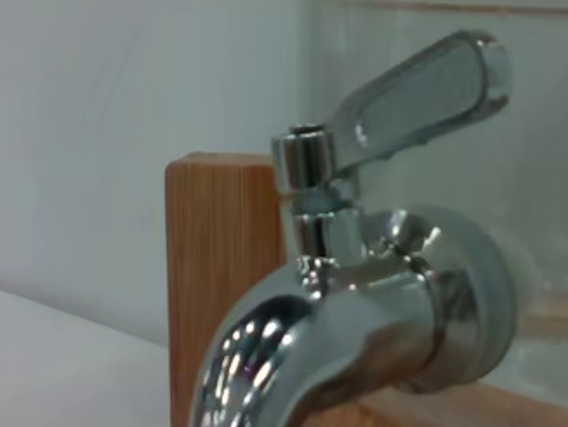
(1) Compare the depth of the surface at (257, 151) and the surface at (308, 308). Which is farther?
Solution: The surface at (257, 151) is the farther one.
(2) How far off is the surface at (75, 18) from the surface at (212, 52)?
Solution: Roughly 100 mm.
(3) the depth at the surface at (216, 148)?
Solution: It's roughly 510 mm from the lens.
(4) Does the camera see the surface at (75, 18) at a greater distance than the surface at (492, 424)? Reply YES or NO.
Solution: YES.
